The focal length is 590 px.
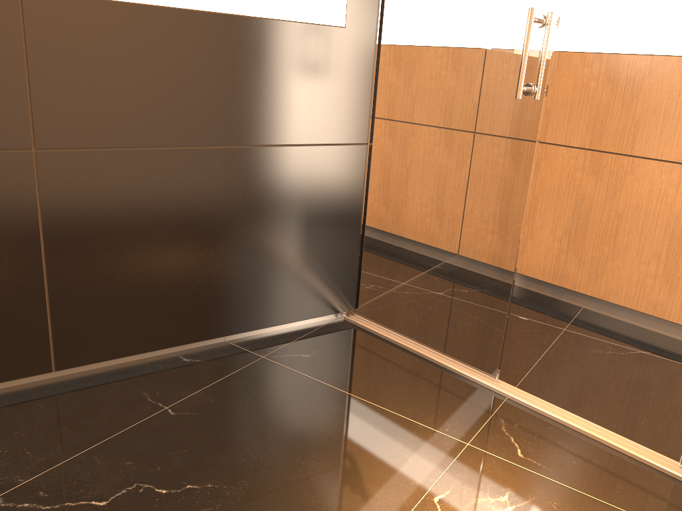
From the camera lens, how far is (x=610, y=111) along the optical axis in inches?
126

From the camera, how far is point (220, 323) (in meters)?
2.71

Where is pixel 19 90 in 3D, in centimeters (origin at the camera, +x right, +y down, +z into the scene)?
(-109, -56, 200)

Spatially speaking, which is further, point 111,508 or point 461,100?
point 461,100

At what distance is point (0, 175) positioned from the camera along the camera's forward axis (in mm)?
2040

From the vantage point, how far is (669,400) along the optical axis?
2.58 m

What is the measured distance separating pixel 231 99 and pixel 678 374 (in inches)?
95.1

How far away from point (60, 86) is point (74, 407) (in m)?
1.17

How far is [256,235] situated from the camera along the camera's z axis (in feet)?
8.79

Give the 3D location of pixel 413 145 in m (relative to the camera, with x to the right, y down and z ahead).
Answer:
(0.33, -0.50, 2.68)

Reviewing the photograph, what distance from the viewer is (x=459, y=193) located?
8.36ft

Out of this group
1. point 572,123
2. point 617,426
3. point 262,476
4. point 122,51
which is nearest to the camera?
point 262,476

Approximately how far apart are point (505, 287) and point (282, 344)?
3.50 feet

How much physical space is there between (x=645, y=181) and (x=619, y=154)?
0.66 ft

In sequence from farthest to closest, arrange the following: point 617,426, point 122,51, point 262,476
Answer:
point 617,426, point 122,51, point 262,476

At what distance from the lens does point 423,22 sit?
2530 millimetres

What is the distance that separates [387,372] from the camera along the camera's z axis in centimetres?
263

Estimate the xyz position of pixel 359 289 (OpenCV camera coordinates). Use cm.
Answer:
(10, 18, 309)

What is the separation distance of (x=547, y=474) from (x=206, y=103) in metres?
1.88

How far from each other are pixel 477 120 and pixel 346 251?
946mm

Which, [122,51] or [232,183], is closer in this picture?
[122,51]

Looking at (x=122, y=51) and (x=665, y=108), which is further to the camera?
(x=665, y=108)

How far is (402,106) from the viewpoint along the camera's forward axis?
2.68 meters
